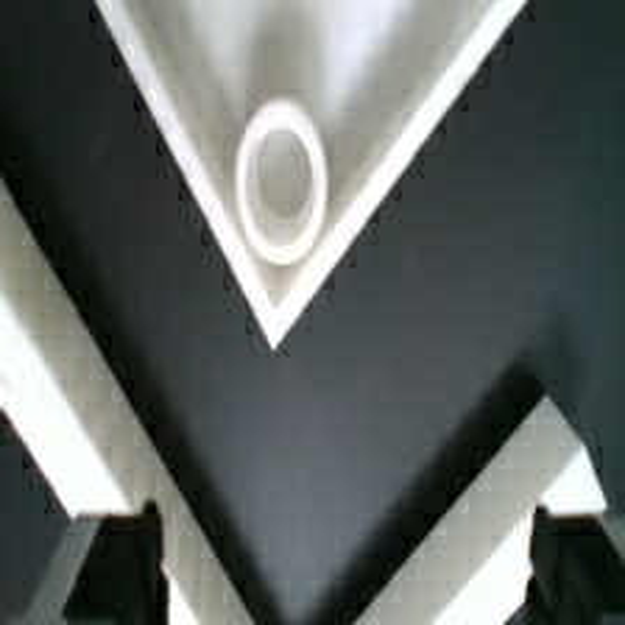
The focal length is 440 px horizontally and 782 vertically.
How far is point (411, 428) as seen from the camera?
0.662 ft

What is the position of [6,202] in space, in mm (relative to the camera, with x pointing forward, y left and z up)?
(172, 121, 23)

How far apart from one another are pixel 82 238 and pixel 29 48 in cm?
4.4

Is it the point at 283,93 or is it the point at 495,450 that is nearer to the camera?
the point at 283,93

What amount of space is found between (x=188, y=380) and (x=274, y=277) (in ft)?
0.18

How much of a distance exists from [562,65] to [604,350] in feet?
0.24

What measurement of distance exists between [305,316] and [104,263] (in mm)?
84

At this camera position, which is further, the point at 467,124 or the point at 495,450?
the point at 495,450

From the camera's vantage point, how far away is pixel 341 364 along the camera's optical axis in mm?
195

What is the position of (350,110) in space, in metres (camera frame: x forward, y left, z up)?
(0.173, -0.013, 0.044)

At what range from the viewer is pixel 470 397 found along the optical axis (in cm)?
20.0

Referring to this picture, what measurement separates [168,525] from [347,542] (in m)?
0.08

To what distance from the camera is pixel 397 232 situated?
0.608ft

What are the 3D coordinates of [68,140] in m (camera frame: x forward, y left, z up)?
(0.174, 0.098, 0.037)

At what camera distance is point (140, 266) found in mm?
184

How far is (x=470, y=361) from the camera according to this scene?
196 mm

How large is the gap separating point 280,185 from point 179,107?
42mm

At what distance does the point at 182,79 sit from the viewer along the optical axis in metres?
0.17

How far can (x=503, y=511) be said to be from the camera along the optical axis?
0.18m

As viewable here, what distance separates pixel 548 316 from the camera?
0.19 metres

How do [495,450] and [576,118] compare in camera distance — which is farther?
[495,450]
